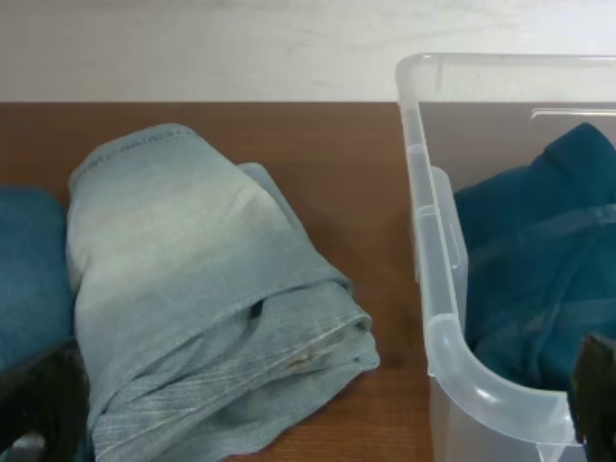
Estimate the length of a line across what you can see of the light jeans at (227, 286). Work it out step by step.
Actual size ≈ 14.9 cm
Edges: (76, 308), (337, 271)
Apparent size = sqrt((337 - 76)^2 + (308 - 271)^2) = 264 px
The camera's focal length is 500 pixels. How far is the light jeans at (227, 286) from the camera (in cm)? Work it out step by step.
Distance = focal length * actual size / apparent size = 500 * 14.9 / 264 = 28.2 cm
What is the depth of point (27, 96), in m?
0.636
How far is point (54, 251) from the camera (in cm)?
31.5
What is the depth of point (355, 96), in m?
0.620
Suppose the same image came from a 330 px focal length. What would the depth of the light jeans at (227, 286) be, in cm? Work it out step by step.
Distance = focal length * actual size / apparent size = 330 * 14.9 / 264 = 18.6 cm
